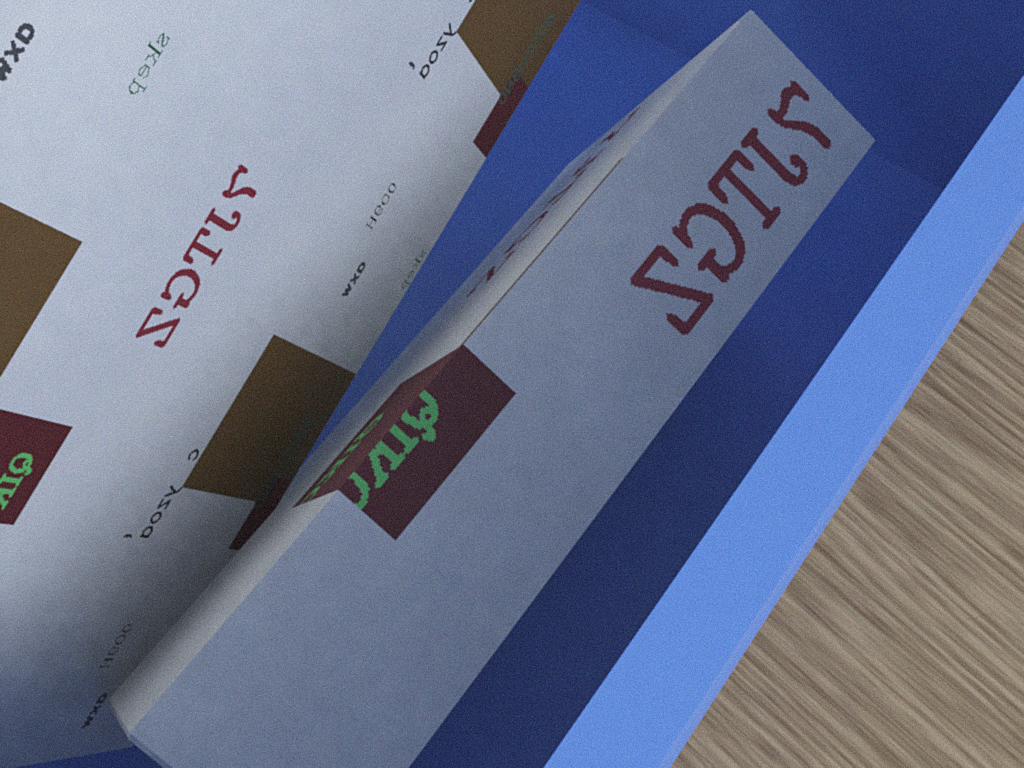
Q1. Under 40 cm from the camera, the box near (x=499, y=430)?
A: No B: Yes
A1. B

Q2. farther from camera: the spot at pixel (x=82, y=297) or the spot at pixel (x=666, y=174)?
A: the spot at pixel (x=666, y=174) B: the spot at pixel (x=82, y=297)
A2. A

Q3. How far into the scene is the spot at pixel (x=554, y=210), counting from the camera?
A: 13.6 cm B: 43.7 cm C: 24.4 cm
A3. C

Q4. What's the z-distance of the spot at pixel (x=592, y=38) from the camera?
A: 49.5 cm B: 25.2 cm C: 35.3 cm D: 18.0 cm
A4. C

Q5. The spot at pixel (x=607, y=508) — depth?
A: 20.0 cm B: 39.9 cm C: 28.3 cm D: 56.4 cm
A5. C

